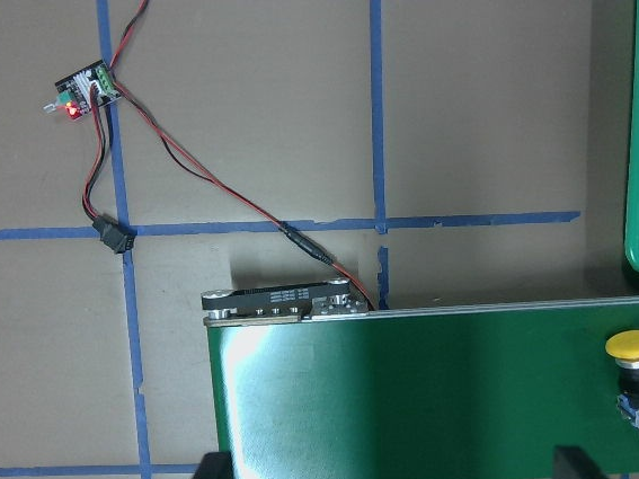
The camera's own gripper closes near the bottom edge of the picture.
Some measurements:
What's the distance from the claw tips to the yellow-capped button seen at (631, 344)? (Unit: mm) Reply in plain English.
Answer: The distance from the fingertips to the yellow-capped button seen at (631, 344) is 336 mm.
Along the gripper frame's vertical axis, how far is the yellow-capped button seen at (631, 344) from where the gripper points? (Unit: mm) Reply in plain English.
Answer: For the arm to point straight at the yellow-capped button seen at (631, 344), its up/down shift in the tool frame is 29 mm down.
